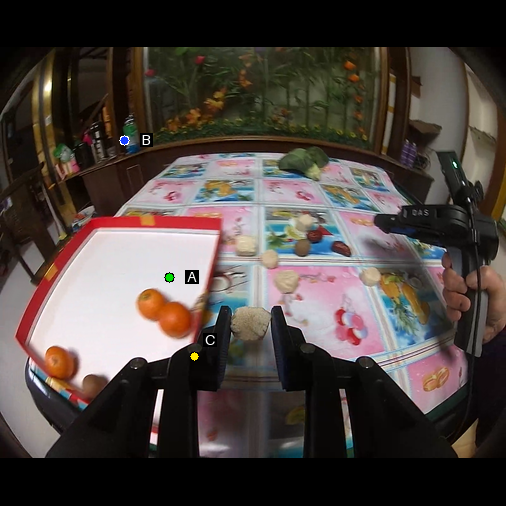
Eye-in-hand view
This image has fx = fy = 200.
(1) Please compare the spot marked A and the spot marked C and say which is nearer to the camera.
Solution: The spot marked C sits closer.
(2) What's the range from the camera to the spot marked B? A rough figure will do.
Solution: Looks like 104 cm.
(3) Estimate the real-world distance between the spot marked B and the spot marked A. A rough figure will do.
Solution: Around 152 cm, point to point.
